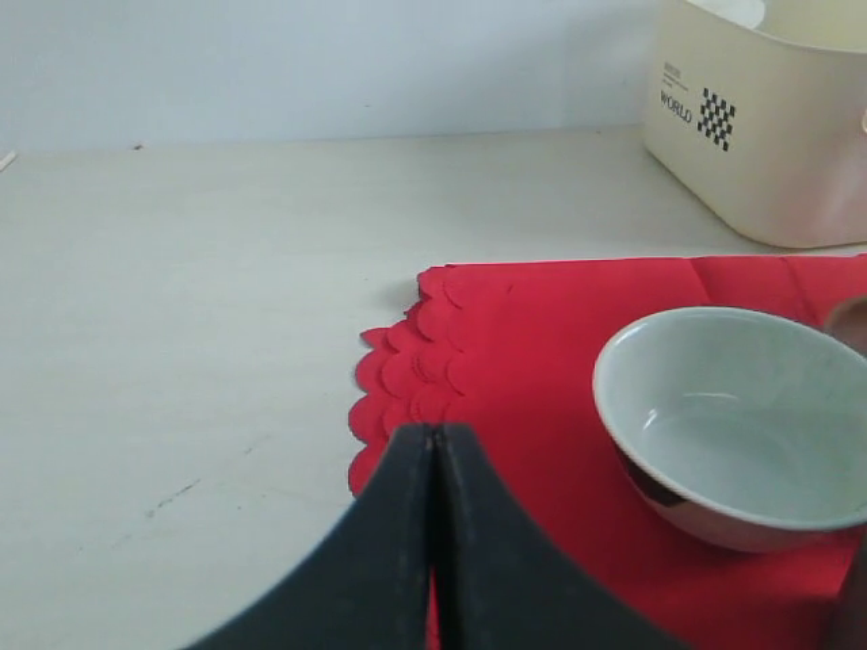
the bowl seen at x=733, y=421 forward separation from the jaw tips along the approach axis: 19.2 cm.
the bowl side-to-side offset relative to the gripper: Right by 15.0 cm.
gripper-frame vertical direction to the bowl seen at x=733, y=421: Down.
